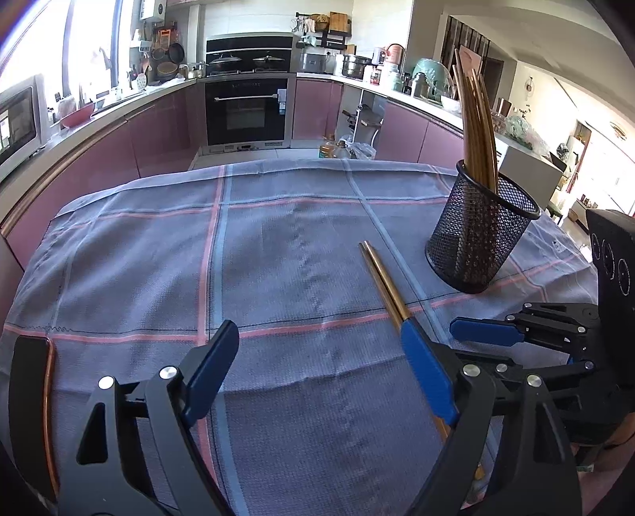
The built-in oven at pixel [246, 108] is how far from the camera (centimeters)? Reply in plain English.
Depth: 182.4 centimetres.
Okay, the spot at [271, 340] versus the spot at [438, 227]: which one's closer to the camera? Reply in plain English.
Closer: the spot at [271, 340]
I want to know how far the blue-grey tablecloth at pixel [277, 254] is from the camera. In centimeters, please. Reply in plain English.
Estimated at 20.2 centimetres.
distance from the blue-grey tablecloth at pixel [277, 254] to the built-in oven at pixel [246, 108] (centimeters)? Reply in plain English.
My estimate is 218.1 centimetres.
Could you estimate how far the spot at [431, 73] is from the camera (centimeters)? Reply in plain English.
Roughly 113.7 centimetres from the viewpoint.
